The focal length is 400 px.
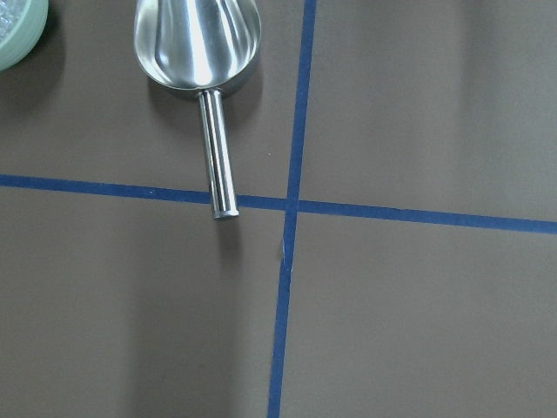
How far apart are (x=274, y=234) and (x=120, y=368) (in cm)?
16.8

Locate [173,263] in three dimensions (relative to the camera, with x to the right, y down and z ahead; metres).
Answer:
(-0.088, 0.046, 0.335)

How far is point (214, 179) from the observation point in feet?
0.93

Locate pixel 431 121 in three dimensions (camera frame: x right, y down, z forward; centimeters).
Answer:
(12.7, -7.2, 33.8)

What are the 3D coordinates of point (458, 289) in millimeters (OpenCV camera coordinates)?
(147, 67, 331)

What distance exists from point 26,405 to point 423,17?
465 millimetres

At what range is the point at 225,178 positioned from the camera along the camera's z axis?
283 millimetres

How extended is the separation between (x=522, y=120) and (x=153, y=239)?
0.32 m

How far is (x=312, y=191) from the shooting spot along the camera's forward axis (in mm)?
336

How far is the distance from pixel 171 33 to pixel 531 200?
1.059 feet

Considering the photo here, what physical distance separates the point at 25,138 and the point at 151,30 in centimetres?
14.4

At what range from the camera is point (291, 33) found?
34.3cm

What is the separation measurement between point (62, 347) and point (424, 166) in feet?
1.10

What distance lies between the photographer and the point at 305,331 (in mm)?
331

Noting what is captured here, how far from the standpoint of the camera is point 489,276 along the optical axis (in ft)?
1.09

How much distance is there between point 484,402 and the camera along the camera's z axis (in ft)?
1.07

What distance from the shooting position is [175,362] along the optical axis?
1.086ft

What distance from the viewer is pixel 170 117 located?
0.34 m
